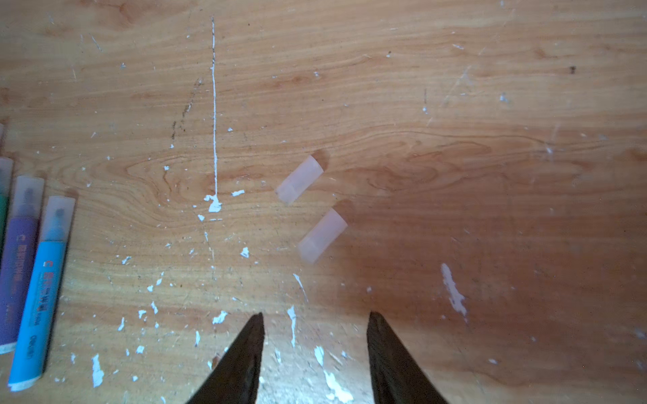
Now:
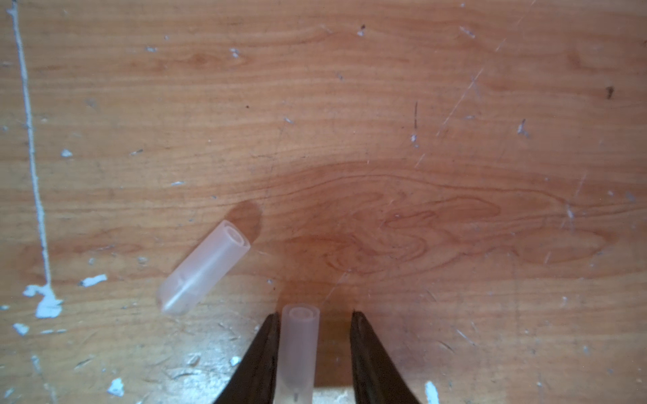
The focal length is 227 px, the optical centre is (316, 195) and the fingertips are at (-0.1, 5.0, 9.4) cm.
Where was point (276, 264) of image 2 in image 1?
[338, 184]
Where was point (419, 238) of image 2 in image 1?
[431, 168]
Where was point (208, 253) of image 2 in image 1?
[301, 171]
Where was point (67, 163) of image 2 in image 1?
[230, 134]
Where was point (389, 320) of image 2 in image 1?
[412, 220]
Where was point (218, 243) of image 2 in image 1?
[306, 165]
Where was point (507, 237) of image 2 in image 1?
[498, 167]
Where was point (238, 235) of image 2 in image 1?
[317, 163]
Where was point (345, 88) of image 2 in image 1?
[379, 85]
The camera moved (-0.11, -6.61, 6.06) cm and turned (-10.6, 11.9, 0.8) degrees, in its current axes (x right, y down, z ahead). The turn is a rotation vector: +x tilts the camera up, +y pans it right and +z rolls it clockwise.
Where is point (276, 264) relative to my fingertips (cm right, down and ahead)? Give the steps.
Same point in image 1: (338, 184)
Lens distortion: small
With the camera's turn undone = (338, 184) rotated by (10.6, -11.9, -0.8) degrees = (290, 141)
Parallax in y = 141 - 264 = -123 px
Pixels from centre = 141 - 195 = -54 px
Depth = (focal length · move down - pixels from centre · move ahead) / parallax = (227 · (-6.61) - (-54) · 6.06) / (-123) = (-1500.47 - (-327.24)) / (-123) = -1173.23 / (-123) = 9.5 cm
Right of the camera ≈ -1.6 cm
Down from the camera ≈ 2.7 cm
Offset = (right, down, depth) - fingertips = (-1.6, 2.7, 9.5) - (-0.1, 5.0, 9.4) = (-1.5, -2.3, 0.1) cm
Between the fingers? no
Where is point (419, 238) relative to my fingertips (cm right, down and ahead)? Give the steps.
Same point in image 1: (431, 168)
Lens distortion: small
With the camera's turn undone = (431, 168) rotated by (10.6, -11.9, -0.8) degrees = (379, 126)
Parallax in y = 126 - 238 = -112 px
Pixels from centre = 126 - 195 = -69 px
Depth = (focal length · move down - pixels from centre · move ahead) / parallax = (227 · (-6.61) - (-69) · 6.06) / (-112) = (-1500.47 - (-418.14)) / (-112) = -1082.33 / (-112) = 9.7 cm
Right of the camera = (x - centre x) · depth / focal length = (419 - 316) · 9.7 / 227 = 4.4 cm
Down from the camera = (y - centre y) · depth / focal length = (238 - 195) · 9.7 / 227 = 1.8 cm
Offset = (right, down, depth) - fingertips = (4.4, 1.8, 9.7) - (-0.1, 5.0, 9.4) = (4.5, -3.2, 0.3) cm
Between the fingers? no
